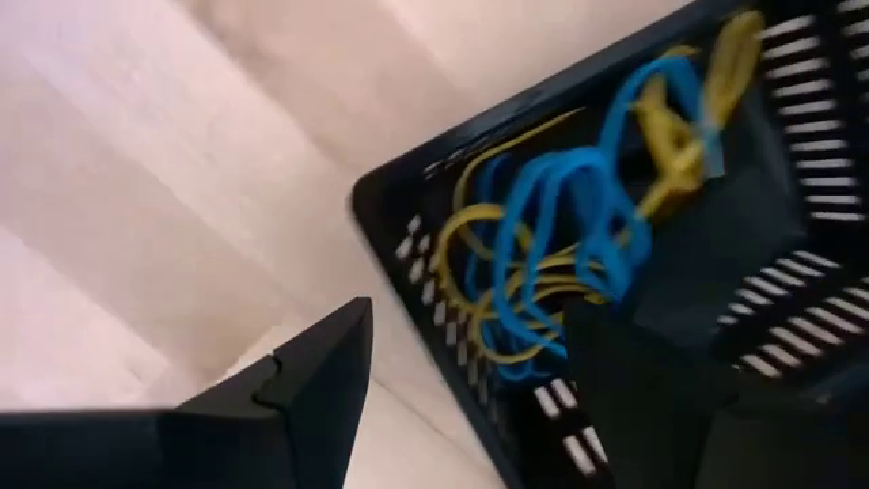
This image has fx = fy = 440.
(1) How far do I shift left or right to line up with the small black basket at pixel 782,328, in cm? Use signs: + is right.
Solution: 10.4
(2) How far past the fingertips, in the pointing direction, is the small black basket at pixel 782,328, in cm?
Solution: 2.8
